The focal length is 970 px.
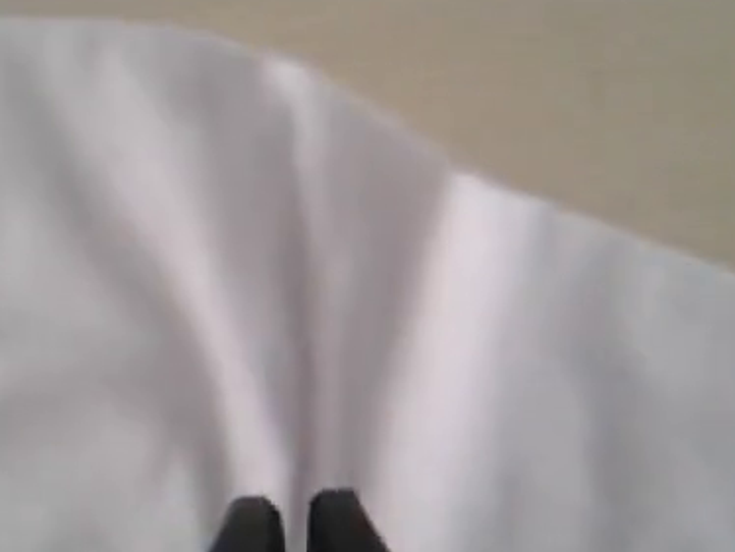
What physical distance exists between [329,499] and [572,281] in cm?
7.9

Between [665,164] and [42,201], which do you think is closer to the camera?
[665,164]

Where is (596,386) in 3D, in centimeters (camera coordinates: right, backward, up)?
(4.0, -17.6, -2.0)

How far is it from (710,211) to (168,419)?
0.379ft

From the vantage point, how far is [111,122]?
0.688ft

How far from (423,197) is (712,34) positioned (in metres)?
0.055

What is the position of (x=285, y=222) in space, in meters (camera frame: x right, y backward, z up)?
(-0.017, -0.196, 0.011)

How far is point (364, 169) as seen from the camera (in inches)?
7.45

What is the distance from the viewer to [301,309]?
0.640 feet

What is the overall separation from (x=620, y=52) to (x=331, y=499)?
99mm

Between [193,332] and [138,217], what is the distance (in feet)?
0.093

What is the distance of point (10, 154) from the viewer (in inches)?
8.66

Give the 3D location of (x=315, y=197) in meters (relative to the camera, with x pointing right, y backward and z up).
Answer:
(-0.010, -0.193, 0.016)

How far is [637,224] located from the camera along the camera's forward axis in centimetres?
17.2

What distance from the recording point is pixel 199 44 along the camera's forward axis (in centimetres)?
20.1

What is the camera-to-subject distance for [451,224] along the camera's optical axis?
18.4cm

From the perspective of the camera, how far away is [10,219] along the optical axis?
0.221m

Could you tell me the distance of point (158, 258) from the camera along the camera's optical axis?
207mm

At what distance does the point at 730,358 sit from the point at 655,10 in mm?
60
